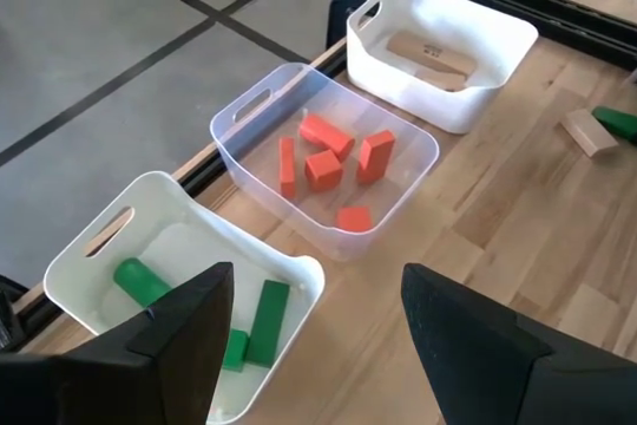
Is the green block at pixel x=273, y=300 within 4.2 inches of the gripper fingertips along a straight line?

no

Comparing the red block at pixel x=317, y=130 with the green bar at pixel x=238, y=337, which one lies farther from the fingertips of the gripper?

red block

